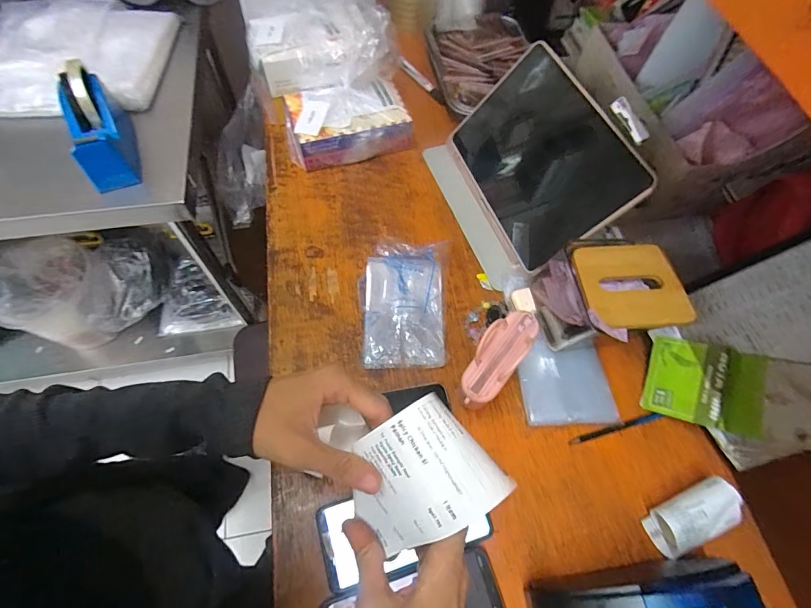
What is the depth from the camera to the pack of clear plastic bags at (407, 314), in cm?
53.1
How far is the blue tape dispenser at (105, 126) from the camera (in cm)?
58.6
